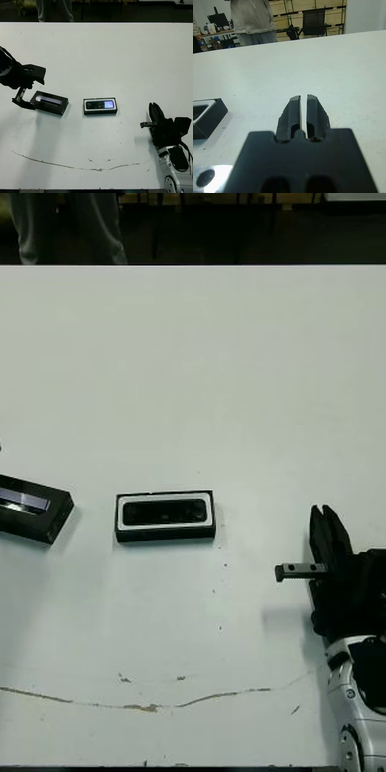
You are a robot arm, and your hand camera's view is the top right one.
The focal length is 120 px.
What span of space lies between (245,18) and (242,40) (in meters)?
0.21

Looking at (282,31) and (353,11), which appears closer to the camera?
(353,11)

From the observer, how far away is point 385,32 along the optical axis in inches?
18.84

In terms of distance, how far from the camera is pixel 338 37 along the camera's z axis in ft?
1.71

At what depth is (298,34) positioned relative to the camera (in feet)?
7.53

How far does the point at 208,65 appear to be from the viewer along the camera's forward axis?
424 millimetres

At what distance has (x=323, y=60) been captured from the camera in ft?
0.98

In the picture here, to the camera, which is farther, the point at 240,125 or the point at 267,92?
the point at 267,92

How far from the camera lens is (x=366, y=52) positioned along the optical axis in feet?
0.98

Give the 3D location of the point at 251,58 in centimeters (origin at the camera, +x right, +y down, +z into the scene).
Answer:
(-12.5, -12.7, 42.2)

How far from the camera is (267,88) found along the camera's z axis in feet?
0.71

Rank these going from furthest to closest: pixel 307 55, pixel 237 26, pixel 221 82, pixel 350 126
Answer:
pixel 237 26, pixel 307 55, pixel 221 82, pixel 350 126

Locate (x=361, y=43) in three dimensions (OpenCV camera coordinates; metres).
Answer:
(0.243, -0.181, 0.388)

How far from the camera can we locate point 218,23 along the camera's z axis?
3126mm

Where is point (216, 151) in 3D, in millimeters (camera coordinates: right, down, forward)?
(-70, 53, 119)

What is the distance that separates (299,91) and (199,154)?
5.47 inches

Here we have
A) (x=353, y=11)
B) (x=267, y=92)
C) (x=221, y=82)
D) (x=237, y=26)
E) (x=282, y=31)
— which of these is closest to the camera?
(x=267, y=92)

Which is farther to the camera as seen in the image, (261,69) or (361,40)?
(361,40)

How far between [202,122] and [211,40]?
4774 mm

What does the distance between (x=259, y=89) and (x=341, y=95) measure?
5.39 inches

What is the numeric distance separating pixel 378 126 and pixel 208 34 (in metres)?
3.79

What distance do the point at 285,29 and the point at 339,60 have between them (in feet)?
8.54

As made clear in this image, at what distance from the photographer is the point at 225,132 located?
140 mm
